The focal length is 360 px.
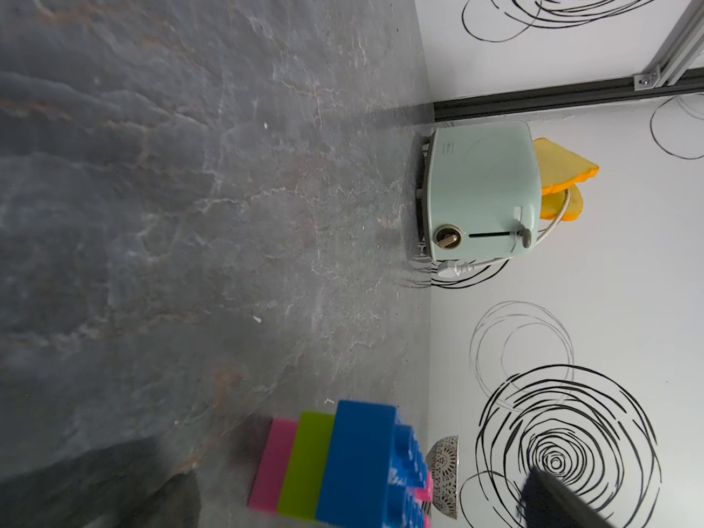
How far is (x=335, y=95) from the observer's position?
22.2 cm

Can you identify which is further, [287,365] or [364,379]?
[364,379]

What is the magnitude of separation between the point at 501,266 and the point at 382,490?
704 mm

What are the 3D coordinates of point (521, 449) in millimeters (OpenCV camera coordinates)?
(331, 339, 681)

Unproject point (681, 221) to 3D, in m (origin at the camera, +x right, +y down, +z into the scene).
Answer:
(0.599, -0.071, 0.649)

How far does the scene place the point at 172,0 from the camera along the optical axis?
0.10 metres

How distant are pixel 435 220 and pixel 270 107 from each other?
1.284 feet

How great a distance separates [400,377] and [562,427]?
0.46 metres

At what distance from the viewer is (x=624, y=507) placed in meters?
0.62

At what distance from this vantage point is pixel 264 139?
0.15 metres

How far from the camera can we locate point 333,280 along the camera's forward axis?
0.22 m

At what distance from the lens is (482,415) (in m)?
0.71

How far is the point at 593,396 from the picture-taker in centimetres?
65.7

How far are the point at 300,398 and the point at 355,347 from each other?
0.282ft

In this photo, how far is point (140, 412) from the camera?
0.09 metres

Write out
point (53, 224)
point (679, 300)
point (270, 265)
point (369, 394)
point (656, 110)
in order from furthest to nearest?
1. point (656, 110)
2. point (679, 300)
3. point (369, 394)
4. point (270, 265)
5. point (53, 224)

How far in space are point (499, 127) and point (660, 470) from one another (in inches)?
24.65

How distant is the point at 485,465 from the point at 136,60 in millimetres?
801

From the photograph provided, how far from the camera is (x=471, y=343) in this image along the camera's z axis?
0.73 metres

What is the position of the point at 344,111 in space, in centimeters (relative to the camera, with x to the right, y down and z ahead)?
(-0.4, -9.1, 23.7)

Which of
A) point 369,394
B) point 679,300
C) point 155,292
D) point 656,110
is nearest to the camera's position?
point 155,292

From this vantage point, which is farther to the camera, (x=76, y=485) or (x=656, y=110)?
(x=656, y=110)

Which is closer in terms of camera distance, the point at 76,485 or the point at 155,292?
the point at 76,485
